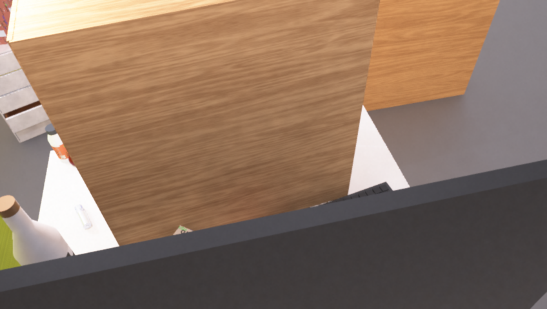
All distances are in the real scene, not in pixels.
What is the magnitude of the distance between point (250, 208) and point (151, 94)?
1.221 ft

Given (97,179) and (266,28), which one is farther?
(97,179)

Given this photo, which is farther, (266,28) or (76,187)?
(76,187)

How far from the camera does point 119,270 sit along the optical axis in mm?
351

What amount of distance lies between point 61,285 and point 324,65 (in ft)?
1.675

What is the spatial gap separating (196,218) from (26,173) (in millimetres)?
1735

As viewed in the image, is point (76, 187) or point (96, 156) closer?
point (96, 156)

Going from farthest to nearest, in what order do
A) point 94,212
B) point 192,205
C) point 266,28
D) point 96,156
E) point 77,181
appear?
point 77,181
point 94,212
point 192,205
point 96,156
point 266,28

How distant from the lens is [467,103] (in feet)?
8.201

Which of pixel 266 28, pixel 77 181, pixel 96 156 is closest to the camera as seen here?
pixel 266 28

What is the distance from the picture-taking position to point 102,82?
59.9cm

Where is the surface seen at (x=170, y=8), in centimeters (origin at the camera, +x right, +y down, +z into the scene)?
(-13.6, -19.3, 56.8)

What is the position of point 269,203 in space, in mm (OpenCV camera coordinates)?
(-9, 105, 931)

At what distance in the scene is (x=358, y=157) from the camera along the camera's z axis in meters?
1.097

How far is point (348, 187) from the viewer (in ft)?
3.251

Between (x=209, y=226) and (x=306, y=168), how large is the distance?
24.3 cm

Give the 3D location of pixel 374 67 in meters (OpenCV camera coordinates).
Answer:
(0.528, -0.453, 2.249)

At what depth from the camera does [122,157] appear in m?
0.706

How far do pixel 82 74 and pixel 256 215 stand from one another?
1.610ft

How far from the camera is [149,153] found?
720 mm

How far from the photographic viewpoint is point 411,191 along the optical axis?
392 millimetres

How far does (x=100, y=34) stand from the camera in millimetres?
552

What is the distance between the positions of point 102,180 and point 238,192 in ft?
0.863
